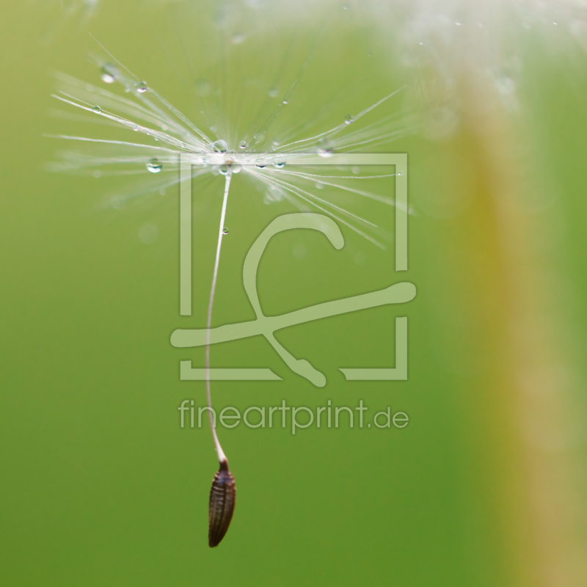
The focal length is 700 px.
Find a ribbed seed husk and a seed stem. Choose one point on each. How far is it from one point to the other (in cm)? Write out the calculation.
Ribbed seed husk: at (221, 505), depth ≈ 2.9 cm
Seed stem: at (208, 326), depth ≈ 3.0 cm
Difference across the image ≈ 0.7 cm
Depth difference = 3.0 - 2.9 = 0.1 cm
Distance = √(difference across the image² + depth difference²) = √(0.7² + 0.1²) = 0.7 cm
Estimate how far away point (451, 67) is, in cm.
4.2
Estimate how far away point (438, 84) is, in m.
0.042
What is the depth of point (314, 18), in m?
0.041
